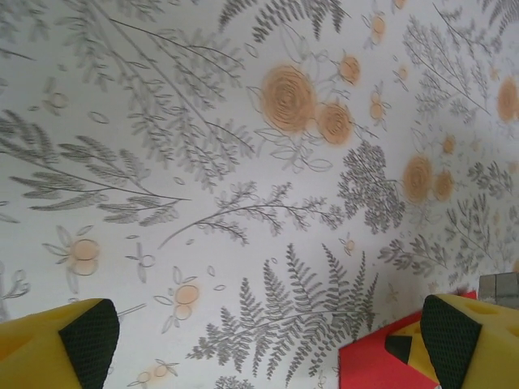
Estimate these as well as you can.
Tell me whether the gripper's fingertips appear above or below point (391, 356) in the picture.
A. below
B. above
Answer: B.
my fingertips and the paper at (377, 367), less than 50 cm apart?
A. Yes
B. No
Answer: A.
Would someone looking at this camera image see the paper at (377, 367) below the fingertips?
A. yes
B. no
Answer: A.
